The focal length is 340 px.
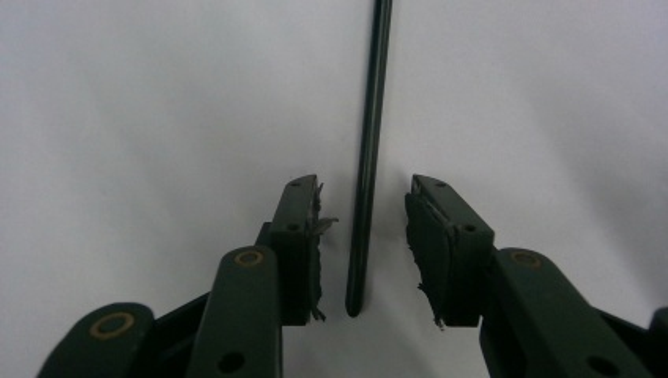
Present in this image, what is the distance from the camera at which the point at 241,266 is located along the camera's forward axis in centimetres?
6.7

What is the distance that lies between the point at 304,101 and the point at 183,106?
41 mm

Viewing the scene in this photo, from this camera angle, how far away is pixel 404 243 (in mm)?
113

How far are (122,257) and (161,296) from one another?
0.064 ft

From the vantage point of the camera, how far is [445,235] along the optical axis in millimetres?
72

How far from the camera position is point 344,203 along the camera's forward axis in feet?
0.372

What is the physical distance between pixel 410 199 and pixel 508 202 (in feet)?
0.128

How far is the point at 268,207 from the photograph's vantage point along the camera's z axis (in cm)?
11.5

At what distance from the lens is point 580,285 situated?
11.1cm

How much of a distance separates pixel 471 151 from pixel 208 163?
0.287ft

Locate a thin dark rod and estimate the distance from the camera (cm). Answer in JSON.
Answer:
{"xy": [369, 148], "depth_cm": 11.1}

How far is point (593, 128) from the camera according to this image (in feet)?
0.357

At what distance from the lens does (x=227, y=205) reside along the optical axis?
116mm

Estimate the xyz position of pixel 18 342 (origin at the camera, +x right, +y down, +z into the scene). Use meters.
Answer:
(-0.112, 0.055, 0.122)

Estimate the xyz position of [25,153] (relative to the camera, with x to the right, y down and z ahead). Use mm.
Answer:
(-108, -13, 119)
